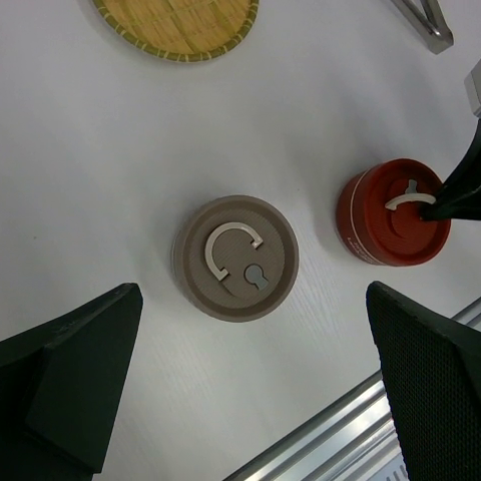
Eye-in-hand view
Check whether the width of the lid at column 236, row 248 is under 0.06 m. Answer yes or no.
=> No
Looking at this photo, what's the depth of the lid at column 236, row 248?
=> The lid at column 236, row 248 lies at roughly 0.354 m from the camera.
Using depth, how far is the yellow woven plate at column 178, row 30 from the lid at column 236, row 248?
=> The distance from the yellow woven plate at column 178, row 30 to the lid at column 236, row 248 is 0.238 m.
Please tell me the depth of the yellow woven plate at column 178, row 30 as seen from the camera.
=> Measured from the camera, the yellow woven plate at column 178, row 30 is 0.403 m away.
